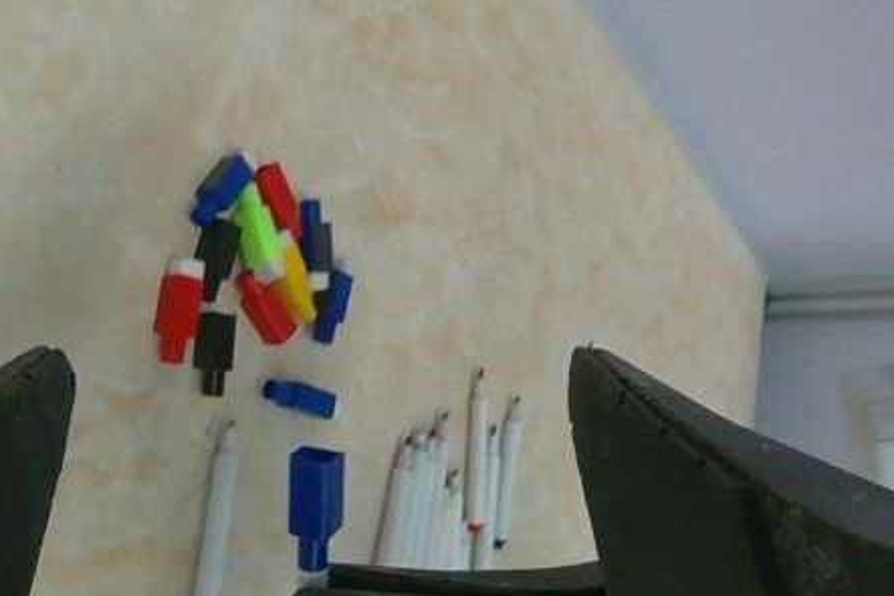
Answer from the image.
### Figure out the distance from the fingertips to the blue cap near (317, 465). Give it in mm. Number only.
95

